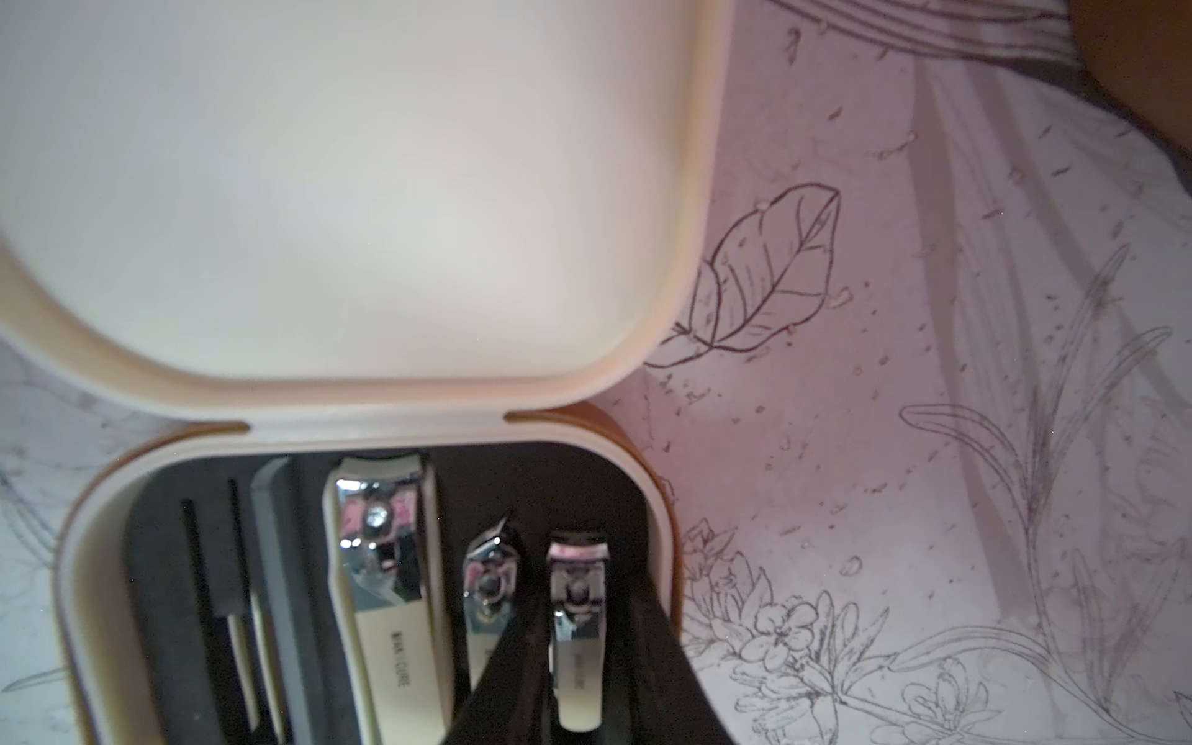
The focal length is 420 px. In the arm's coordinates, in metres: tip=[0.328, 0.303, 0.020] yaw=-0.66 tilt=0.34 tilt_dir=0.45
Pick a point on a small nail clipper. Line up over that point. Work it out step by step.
Small nail clipper: pixel (577, 635)
Where the gripper would land: (589, 601)
Gap right in the image ≈ -0.004 m
Gap up in the image ≈ 0.001 m
Image right, in the arm's axes = (cos(yaw), sin(yaw)) = (cos(-0.66), sin(-0.66)) = (0.790, -0.613)
Image up, in the arm's axes = (-sin(yaw), cos(yaw)) = (0.613, 0.790)
Move = gap right × image right + gap up × image up = -0.004 × (0.790, -0.613) + 0.001 × (0.613, 0.790) = (-0.003, 0.003) m
Goal = tip + move = (0.328, 0.303) + (-0.003, 0.003) = (0.325, 0.306) m
Length of the move = √((-0.003)² + 0.003²) = 0.004 m
Lined up already (within 0.02 m)? 0.004 < 0.02, so yes
